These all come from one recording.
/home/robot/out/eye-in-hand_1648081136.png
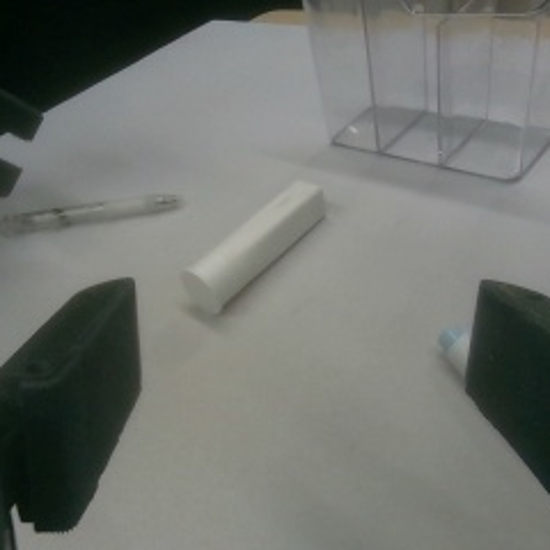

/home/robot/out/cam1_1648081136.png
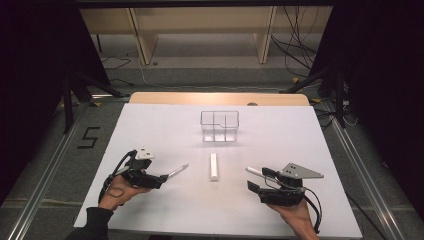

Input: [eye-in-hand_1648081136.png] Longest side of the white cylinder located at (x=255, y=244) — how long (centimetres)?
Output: 9.1
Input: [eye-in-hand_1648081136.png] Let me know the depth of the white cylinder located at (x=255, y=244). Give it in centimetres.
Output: 24.7
